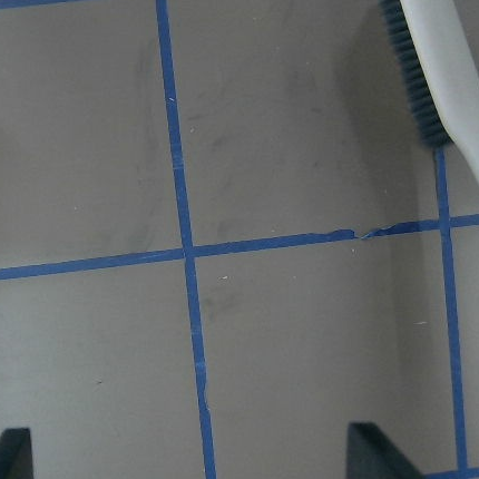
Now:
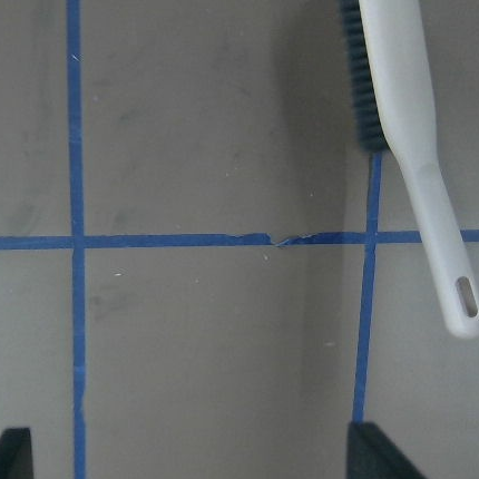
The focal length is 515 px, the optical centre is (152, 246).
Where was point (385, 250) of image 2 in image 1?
[459, 232]
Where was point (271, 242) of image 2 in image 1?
[355, 236]
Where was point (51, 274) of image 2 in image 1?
[168, 282]
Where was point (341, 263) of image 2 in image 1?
[421, 248]
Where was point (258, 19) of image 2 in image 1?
[321, 50]
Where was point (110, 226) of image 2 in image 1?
[214, 236]
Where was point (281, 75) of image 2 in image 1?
[346, 93]
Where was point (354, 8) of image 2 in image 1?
[403, 29]
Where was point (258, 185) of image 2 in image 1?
[338, 187]
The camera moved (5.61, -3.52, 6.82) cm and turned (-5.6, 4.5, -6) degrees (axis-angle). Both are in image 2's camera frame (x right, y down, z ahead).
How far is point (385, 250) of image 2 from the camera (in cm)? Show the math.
Match in image 1: (459, 232)
Lens distortion: small
Without the rotation = (459, 232) rotated by (5.6, -4.5, 6) degrees = (410, 212)
Disparity in y = 212 - 250 = -38 px
Pixels from centre = 212 - 246 = -34 px
Depth = (focal length * move down - pixels from centre * move ahead) / disparity = (515 * (-3.52) - (-34) * 6.82) / (-38) = (-1812.8 - (-231.88)) / (-38) = -1580.92 / (-38) = 41.6 cm
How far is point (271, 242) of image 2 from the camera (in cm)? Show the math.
Match in image 1: (355, 236)
Lens distortion: small
Without the rotation = (355, 236) rotated by (5.6, -4.5, 6) degrees = (313, 205)
Disparity in x = 313 - 271 = 42 px
Pixels from centre = 313 - 152 = 161 px
Depth = (focal length * move right - pixels from centre * move ahead) / disparity = (515 * 5.61 - 161 * 6.82) / 42 = (2889.15 - 1098.02) / 42 = 1791.13 / 42 = 42.6 cm
